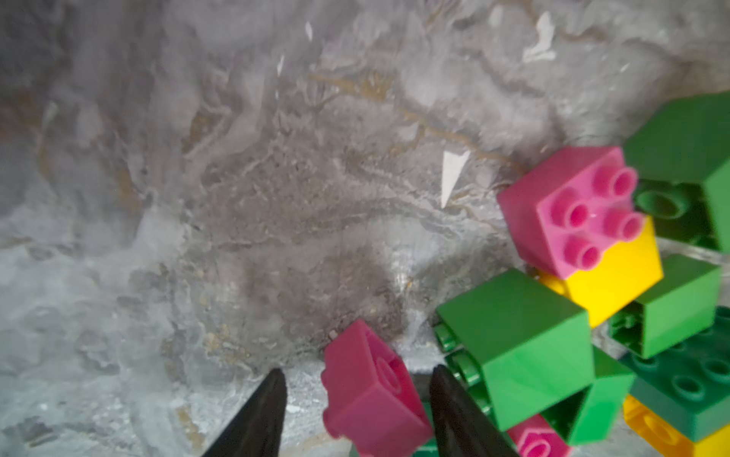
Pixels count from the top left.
Is a right pan the correct fix for the pink brick at column 538, row 441 being off-centre?
Options: yes | no
=> yes
Would you need to subtract from the pink lego at column 568, row 211's x-coordinate to reach the centre's x?
Options: no | yes
=> yes
Would a gripper nudging the pink brick at column 538, row 441 straight to the image's closest side edge push it right or left?
Options: left | right
=> right
If the gripper moved a little to the left in this view, would it get closer to the pink lego at column 568, row 211?
Options: no | yes
=> no
If you scatter-plot the objects' pixel coordinates on matplotlib's default y-up axes without inverting them, which of the pink lego at column 568, row 211 or the pink brick at column 538, row 441 is plotted lower?
Options: the pink brick | the pink lego
=> the pink lego
